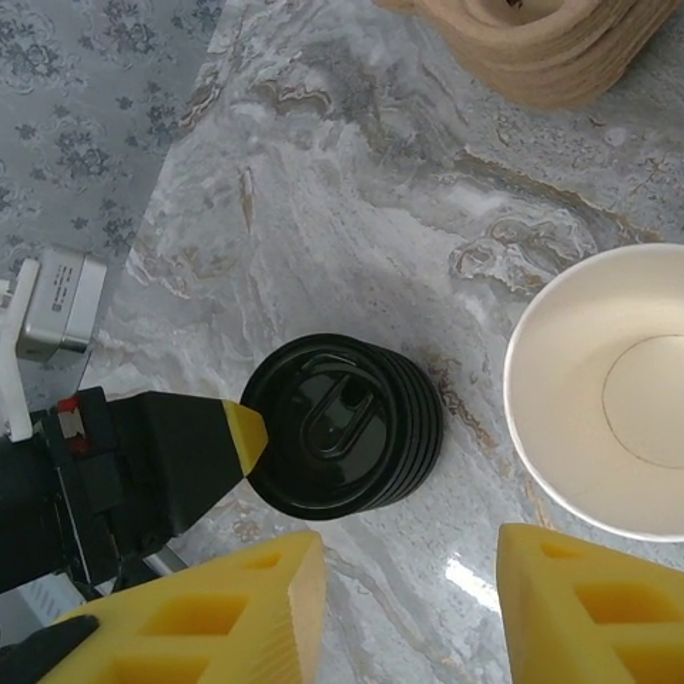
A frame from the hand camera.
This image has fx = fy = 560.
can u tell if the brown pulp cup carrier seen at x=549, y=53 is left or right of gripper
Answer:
right
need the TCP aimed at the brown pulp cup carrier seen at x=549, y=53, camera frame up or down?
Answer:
up
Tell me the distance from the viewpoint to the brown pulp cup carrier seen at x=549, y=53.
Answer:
0.215 m
